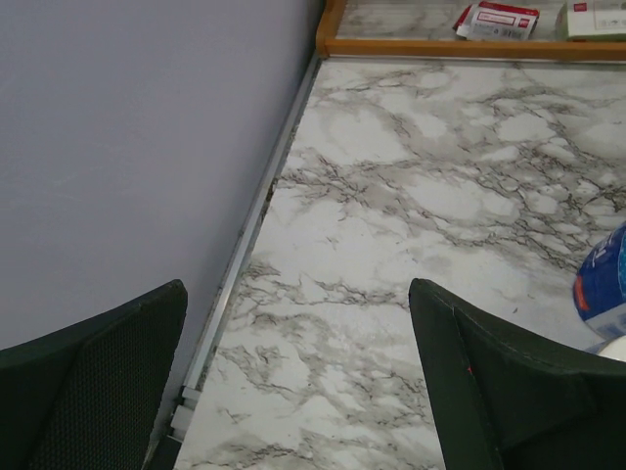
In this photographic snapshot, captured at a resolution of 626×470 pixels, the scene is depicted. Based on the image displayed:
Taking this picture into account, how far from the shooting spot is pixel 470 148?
43.0 cm

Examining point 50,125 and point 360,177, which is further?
point 360,177

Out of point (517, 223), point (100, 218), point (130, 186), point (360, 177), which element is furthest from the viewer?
point (360, 177)

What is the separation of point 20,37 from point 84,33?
0.134 feet

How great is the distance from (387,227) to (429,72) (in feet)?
0.734

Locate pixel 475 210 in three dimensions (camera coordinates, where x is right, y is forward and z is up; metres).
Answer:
(0.166, 0.399, 0.032)

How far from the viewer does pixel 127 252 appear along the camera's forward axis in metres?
0.315

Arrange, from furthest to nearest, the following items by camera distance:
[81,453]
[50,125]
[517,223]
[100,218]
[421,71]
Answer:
[421,71] → [517,223] → [100,218] → [50,125] → [81,453]

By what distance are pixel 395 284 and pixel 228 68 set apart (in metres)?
0.276

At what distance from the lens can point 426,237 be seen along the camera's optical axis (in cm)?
39.8

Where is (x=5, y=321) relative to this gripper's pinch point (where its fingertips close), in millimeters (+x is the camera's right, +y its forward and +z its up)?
(-181, 80, -31)

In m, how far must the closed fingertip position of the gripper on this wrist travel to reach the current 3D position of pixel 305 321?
0.247

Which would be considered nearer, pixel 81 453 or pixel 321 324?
pixel 81 453

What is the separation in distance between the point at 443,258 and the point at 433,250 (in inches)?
0.49

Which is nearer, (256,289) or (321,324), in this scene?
(321,324)

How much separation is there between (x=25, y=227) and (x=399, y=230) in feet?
1.043

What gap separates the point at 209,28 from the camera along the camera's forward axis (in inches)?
13.63

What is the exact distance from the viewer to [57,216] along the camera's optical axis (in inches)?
9.73

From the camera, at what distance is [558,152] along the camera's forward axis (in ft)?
1.334

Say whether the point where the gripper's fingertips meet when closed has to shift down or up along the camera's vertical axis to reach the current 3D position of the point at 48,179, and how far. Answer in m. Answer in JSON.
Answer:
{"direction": "up", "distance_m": 0.056}

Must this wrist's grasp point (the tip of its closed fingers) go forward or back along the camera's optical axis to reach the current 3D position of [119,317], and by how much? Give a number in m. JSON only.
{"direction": "back", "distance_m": 0.048}

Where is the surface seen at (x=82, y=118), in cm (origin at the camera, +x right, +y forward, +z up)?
(-15.3, 24.8, 7.9)

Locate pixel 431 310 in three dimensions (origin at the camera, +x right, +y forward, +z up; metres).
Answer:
(0.037, 0.123, -0.023)

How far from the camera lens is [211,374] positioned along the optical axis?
1.261ft

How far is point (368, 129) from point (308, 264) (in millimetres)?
185

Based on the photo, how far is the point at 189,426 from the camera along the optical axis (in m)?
0.370

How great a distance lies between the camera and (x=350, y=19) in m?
0.554
